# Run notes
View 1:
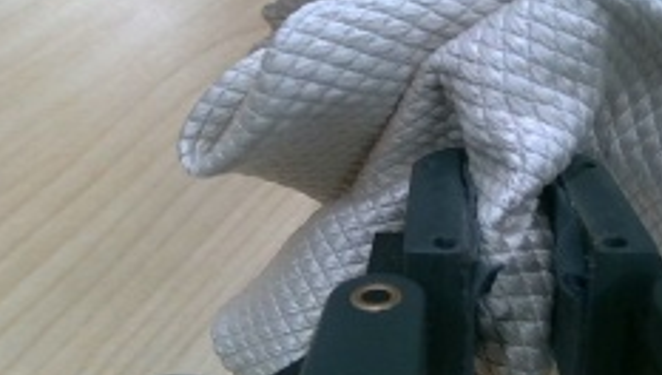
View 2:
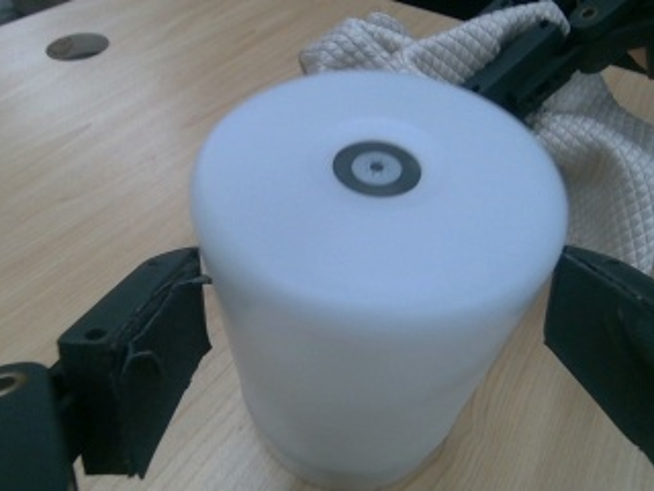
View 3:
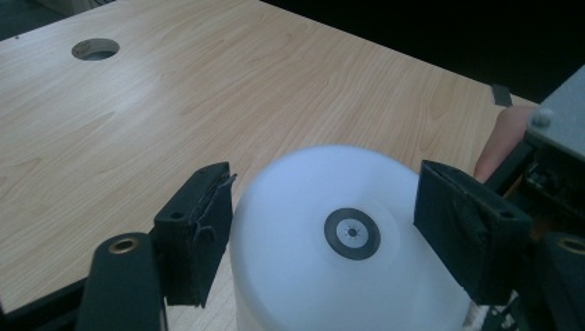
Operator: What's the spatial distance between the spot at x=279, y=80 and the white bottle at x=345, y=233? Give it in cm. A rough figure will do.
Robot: Approximately 29 cm
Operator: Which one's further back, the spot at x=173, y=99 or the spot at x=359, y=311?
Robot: The spot at x=173, y=99
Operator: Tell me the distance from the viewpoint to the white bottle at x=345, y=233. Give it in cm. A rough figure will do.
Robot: Approximately 9 cm
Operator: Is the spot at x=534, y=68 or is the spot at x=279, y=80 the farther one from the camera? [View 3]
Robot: The spot at x=534, y=68
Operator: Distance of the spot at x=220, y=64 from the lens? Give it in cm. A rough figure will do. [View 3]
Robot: Approximately 36 cm
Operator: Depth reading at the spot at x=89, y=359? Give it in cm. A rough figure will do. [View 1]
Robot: Approximately 19 cm
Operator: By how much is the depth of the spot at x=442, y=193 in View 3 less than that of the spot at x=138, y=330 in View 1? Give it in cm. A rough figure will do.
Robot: 11 cm
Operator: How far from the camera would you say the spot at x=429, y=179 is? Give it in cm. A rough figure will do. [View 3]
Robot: Approximately 9 cm
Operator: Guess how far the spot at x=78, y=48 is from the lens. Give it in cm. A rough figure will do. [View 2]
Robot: Approximately 37 cm
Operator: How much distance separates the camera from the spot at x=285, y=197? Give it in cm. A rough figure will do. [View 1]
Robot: Approximately 21 cm
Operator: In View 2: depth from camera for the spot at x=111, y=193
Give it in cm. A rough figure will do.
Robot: Approximately 26 cm
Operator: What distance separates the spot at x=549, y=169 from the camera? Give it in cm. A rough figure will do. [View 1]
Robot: Approximately 8 cm
